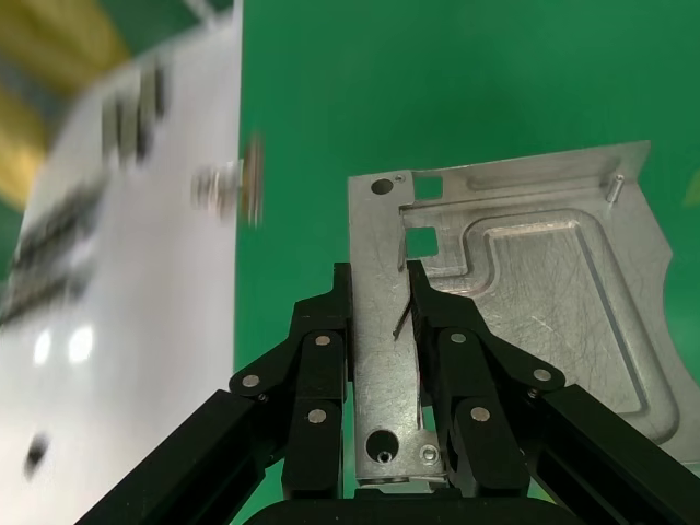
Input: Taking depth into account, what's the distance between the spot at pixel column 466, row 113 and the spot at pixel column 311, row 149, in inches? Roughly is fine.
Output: 5in
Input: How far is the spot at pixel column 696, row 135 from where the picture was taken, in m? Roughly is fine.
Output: 0.26m
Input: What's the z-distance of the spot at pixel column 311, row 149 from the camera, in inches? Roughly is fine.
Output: 14in
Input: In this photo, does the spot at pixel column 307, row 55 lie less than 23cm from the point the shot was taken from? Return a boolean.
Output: false
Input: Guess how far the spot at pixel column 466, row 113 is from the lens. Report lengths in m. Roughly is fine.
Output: 0.32m
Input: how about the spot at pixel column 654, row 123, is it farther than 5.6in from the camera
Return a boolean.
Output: true
